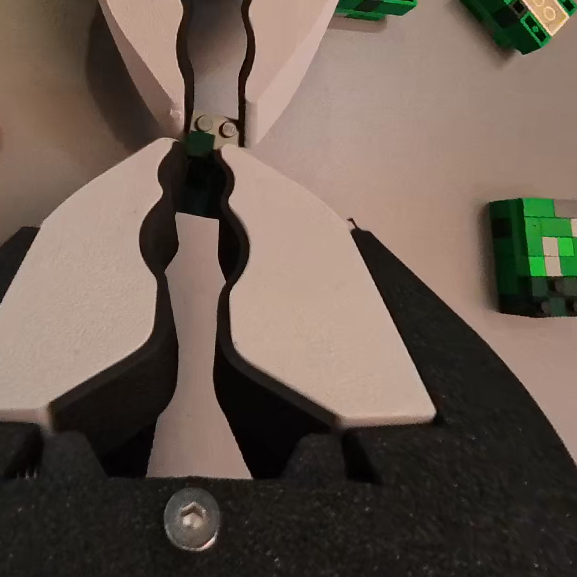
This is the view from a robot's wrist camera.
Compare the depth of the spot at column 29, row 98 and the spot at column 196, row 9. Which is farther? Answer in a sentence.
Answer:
Given the spot at column 29, row 98 and the spot at column 196, row 9, the farther one from the lens is the spot at column 196, row 9.
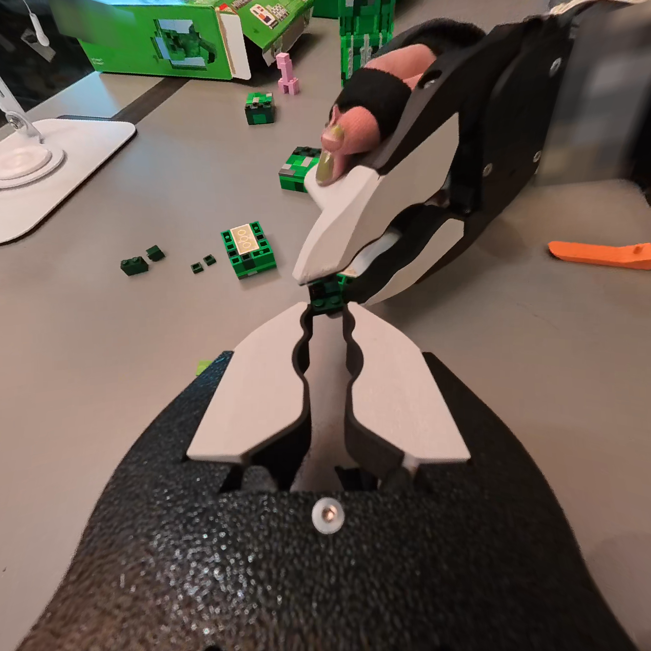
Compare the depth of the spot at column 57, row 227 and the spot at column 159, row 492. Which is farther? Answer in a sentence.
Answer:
Given the spot at column 57, row 227 and the spot at column 159, row 492, the farther one from the lens is the spot at column 57, row 227.
